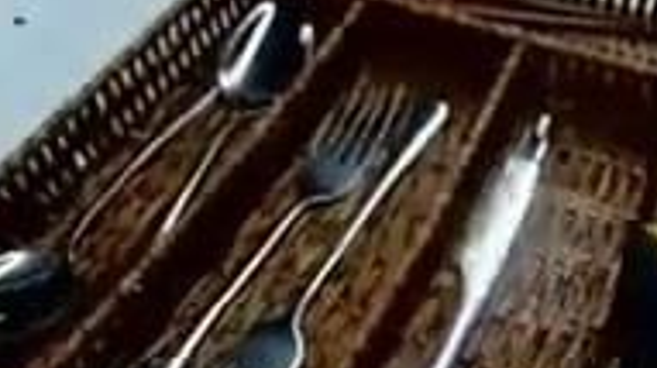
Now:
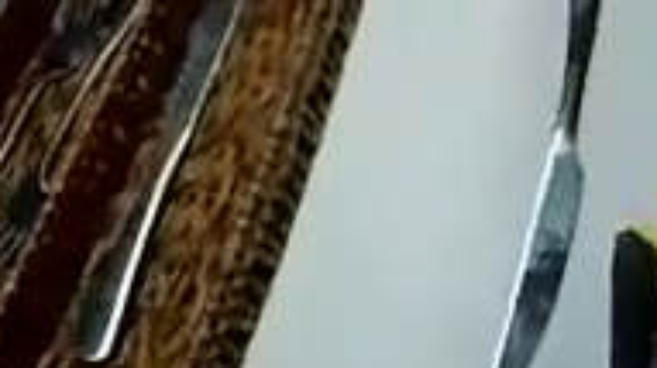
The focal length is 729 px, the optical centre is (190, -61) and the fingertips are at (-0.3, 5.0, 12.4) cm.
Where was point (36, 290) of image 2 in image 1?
out of view
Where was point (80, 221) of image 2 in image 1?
out of view
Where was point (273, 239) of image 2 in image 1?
out of view
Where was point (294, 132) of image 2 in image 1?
[602, 316]
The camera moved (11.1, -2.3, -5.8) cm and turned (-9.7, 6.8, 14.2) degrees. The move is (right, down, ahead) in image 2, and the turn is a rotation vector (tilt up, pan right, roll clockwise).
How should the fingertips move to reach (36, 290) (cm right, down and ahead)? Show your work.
In image 1: out of view, so can't triangulate
Depth ≈ 28.0 cm
Right of the camera ≈ -6.6 cm
Down from the camera ≈ 15.0 cm
Offset = (right, down, depth) − fingertips = (-6.6, 15.0, 28.0) − (-0.3, 5.0, 12.4) = (-6.3, 10.0, 15.6) cm
Between the fingers? no
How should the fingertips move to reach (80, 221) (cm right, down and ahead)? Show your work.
In image 1: out of view, so can't triangulate
Depth ≈ 30.6 cm
Right of the camera ≈ -4.9 cm
Down from the camera ≈ 12.6 cm
Offset = (right, down, depth) − fingertips = (-4.9, 12.6, 30.6) − (-0.3, 5.0, 12.4) = (-4.6, 7.6, 18.2) cm
Between the fingers? no
